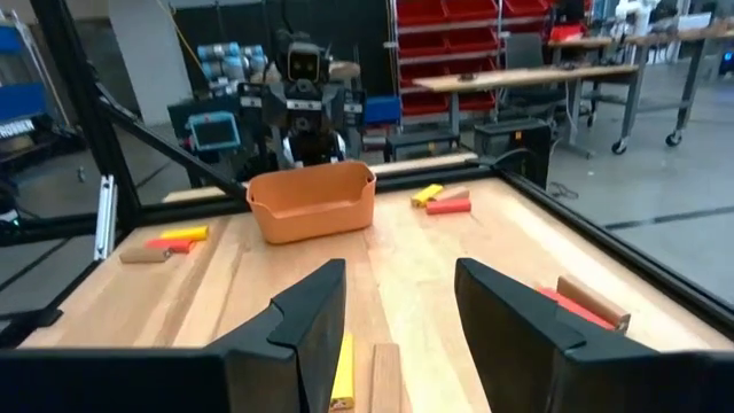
Query: If the image is split into two equal columns numbered 0 and 1 from the left, which holds the thin yellow block at pixel (197,233), column 0 or column 1?
Result: Column 0.
Query: From the camera's spot, on which side of the red block at pixel (452,205) should I tell someone to look for the thin yellow block at pixel (197,233), left or right?
Result: Left.
